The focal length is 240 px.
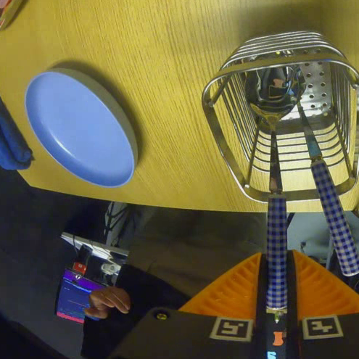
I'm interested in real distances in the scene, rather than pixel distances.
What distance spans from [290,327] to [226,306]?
2.9cm

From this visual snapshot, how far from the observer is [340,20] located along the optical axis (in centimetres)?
11.1

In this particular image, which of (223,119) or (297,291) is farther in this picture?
(223,119)

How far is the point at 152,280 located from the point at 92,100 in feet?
1.320

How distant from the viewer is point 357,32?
0.367ft

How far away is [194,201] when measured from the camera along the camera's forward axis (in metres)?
0.403

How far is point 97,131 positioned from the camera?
333 millimetres

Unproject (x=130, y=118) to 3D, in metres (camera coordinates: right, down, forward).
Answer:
(-0.069, -0.086, 0.298)

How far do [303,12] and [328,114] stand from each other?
11.1 cm

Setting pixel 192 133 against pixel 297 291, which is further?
pixel 192 133

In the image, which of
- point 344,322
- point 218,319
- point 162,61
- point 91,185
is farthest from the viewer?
point 91,185

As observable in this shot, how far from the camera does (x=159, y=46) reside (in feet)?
0.657

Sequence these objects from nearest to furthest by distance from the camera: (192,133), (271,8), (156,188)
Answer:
(271,8)
(192,133)
(156,188)

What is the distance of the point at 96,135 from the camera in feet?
1.119

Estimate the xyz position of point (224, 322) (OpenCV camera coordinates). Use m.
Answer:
(0.009, 0.057, 0.069)

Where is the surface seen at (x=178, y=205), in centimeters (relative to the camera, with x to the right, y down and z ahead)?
(-0.3, 5.3, 43.2)

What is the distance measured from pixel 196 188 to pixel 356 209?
254mm

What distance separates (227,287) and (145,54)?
238 millimetres

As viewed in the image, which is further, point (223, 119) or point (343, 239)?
point (223, 119)

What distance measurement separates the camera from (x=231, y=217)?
0.543 meters

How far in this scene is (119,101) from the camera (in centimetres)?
28.1

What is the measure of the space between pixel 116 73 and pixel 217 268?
416 mm

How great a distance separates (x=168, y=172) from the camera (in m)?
0.361
